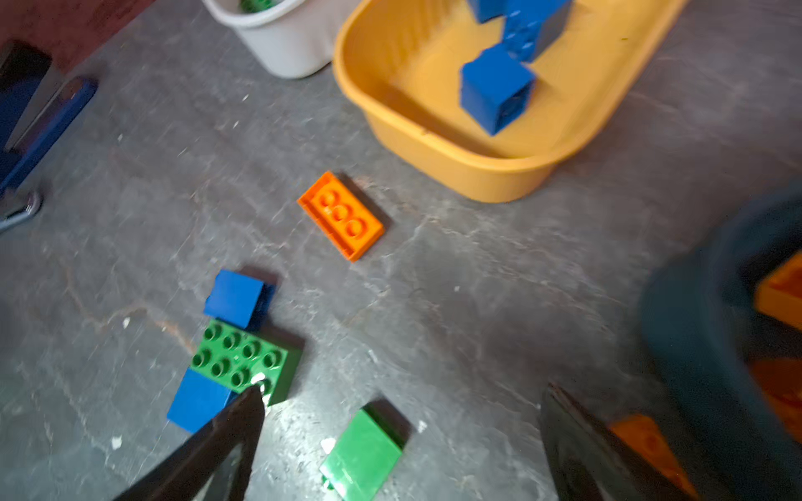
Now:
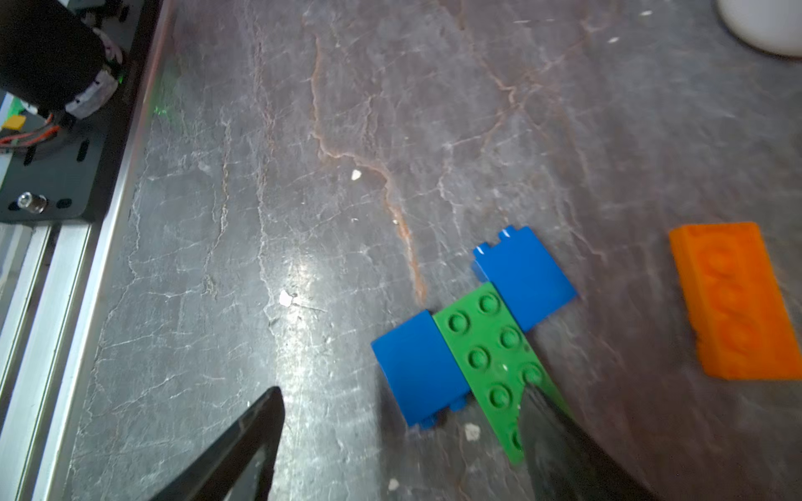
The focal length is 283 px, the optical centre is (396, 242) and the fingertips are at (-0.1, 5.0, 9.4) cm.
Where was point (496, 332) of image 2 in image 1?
[222, 344]
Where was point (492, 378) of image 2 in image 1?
[232, 370]
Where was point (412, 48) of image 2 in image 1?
[125, 217]
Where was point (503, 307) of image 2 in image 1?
[223, 326]
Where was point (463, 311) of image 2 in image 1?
[203, 349]
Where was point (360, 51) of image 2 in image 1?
[92, 244]
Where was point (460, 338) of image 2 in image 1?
[207, 366]
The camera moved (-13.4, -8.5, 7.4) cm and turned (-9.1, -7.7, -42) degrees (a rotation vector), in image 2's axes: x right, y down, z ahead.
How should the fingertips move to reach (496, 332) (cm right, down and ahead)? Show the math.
Same point in image 1: (222, 344)
Lens distortion: small
Without the rotation = (222, 344) rotated by (9.1, 7.7, 42) degrees = (263, 178)
Disparity in x = 263 - 496 = -233 px
Pixels from centre = 263 - 396 = -133 px
Depth = (focal length * move right - pixels from centre * move ahead) / disparity = (283 * (-13.4) - (-133) * 7.4) / (-233) = (-3792.2 - (-984.2)) / (-233) = -2808 / (-233) = 12.1 cm
Right of the camera ≈ 4.3 cm
Down from the camera ≈ 3.6 cm
Offset = (right, down, depth) - fingertips = (4.3, 3.6, 12.1) - (-0.1, 5.0, 9.4) = (4.4, -1.4, 2.7) cm
Would closing now pinch that exact spot? no
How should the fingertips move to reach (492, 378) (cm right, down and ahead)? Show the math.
Same point in image 1: (232, 370)
Lens distortion: small
Without the rotation = (232, 370) rotated by (9.1, 7.7, 42) degrees = (256, 202)
Disparity in x = 256 - 492 = -236 px
Pixels from centre = 256 - 396 = -140 px
Depth = (focal length * move right - pixels from centre * move ahead) / disparity = (283 * (-13.4) - (-140) * 7.4) / (-236) = (-3792.2 - (-1036)) / (-236) = -2756.2 / (-236) = 11.7 cm
Right of the camera ≈ 4.0 cm
Down from the camera ≈ 5.3 cm
Offset = (right, down, depth) - fingertips = (4.0, 5.3, 11.7) - (-0.1, 5.0, 9.4) = (4.1, 0.3, 2.3) cm
Would closing now pinch that exact spot? no
